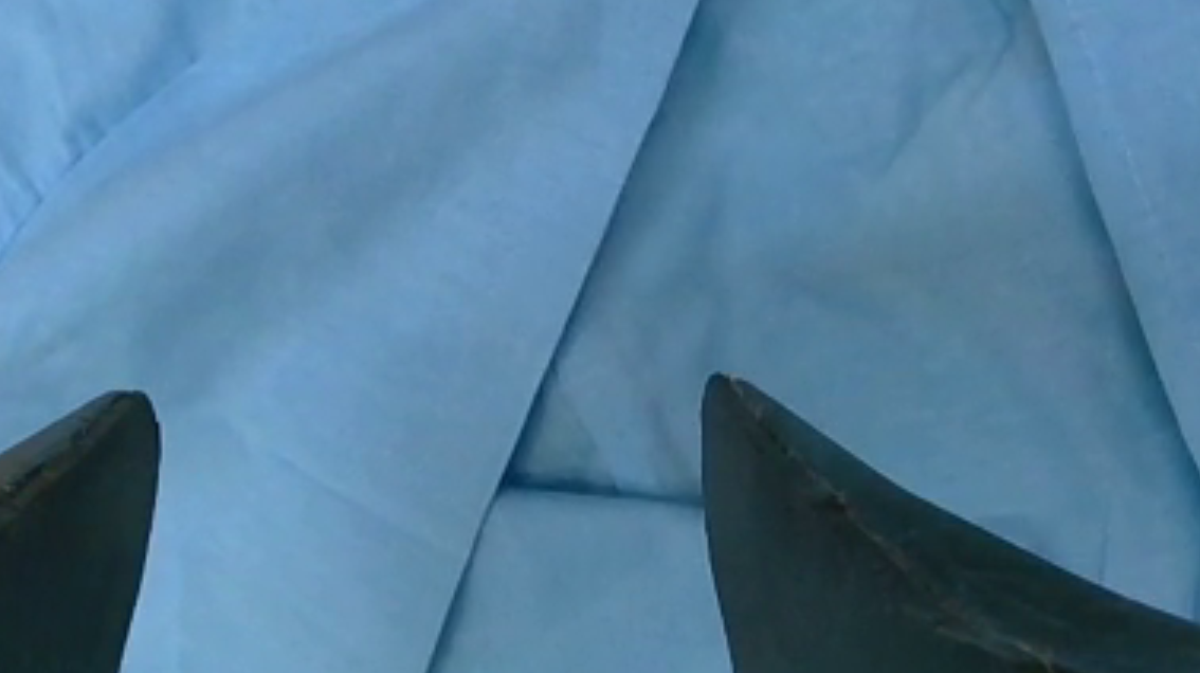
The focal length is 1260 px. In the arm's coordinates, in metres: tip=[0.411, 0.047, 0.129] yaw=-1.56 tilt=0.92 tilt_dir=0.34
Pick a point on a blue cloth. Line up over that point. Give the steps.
Blue cloth: at (636, 14)
Going straight down, the gripper lands at: (639, 346)
Gap right in the picture ≈ 0.000 m
Gap up in the picture ≈ 0.062 m
Picture right, in the arm's axes = (cos(yaw), sin(yaw)) = (cos(-1.56), sin(-1.56)) = (0.011, -1.000)
Picture up, in the arm's axes = (-sin(yaw), cos(yaw)) = (1.000, 0.011)
Move = gap right × picture right + gap up × picture up = 0.000 × (0.011, -1.000) + 0.062 × (1.000, 0.011) = (0.062, 0.001) m
New position = tip + move = (0.411, 0.047) + (0.062, 0.001) = (0.473, 0.048) m
Distance to move = √(0.062² + 0.001²) = 0.062 m
Lined up already (within 0.02 m)? 0.062 ≥ 0.02, so no
